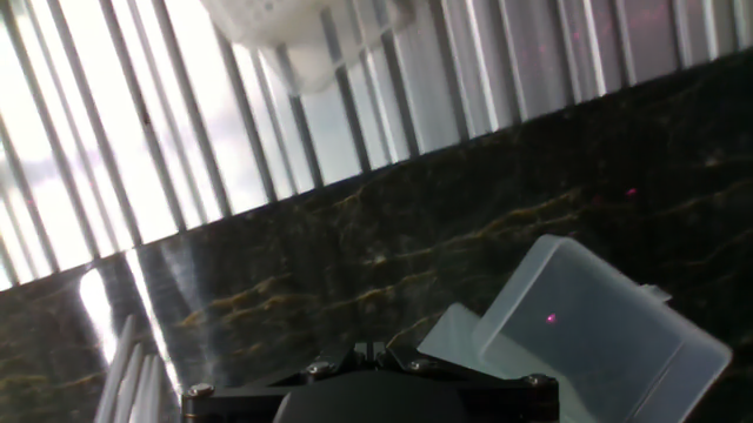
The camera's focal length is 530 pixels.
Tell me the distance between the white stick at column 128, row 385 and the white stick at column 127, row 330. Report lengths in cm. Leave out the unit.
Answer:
5.0
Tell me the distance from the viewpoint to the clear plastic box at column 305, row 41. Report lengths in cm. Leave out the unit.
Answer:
39.5
